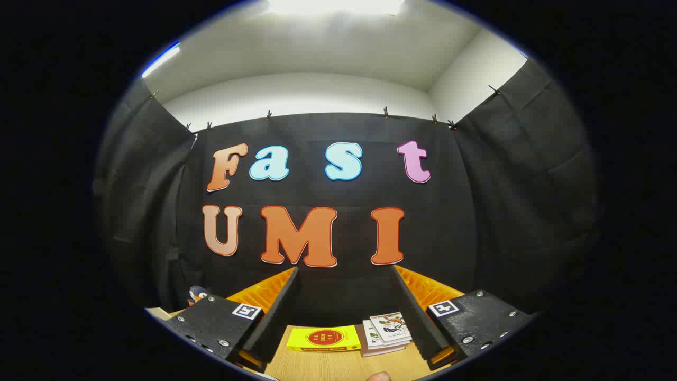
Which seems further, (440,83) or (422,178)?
(440,83)

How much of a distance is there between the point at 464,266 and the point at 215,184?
1551mm

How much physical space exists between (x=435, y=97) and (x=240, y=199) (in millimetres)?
2742

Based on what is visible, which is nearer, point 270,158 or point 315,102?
point 270,158

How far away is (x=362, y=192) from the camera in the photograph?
0.84 meters

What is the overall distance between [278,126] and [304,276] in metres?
1.00

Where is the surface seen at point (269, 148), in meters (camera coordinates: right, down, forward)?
(-0.434, -0.321, 0.903)

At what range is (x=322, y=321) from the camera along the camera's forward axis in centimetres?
61.1

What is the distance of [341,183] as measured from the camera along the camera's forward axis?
33.62 inches

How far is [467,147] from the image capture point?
95.4 cm

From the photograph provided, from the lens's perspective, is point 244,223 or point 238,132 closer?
point 244,223

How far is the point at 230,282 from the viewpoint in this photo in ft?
2.17

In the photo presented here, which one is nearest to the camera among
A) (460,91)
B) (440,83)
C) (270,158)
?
(270,158)

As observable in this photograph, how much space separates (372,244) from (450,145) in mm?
928

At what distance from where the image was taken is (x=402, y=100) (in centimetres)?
181.0

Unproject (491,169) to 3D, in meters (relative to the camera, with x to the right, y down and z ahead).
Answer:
(0.918, -0.200, 0.782)

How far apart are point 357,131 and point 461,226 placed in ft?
2.90

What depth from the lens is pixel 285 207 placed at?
2.637 feet

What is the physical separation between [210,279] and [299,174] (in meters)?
0.88

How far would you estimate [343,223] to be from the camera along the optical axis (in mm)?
790

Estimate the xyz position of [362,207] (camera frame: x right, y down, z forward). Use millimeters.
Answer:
(85, 56, 820)

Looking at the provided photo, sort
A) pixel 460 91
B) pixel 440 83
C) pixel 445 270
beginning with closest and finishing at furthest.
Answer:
pixel 445 270
pixel 460 91
pixel 440 83

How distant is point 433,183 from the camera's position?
35.01 inches
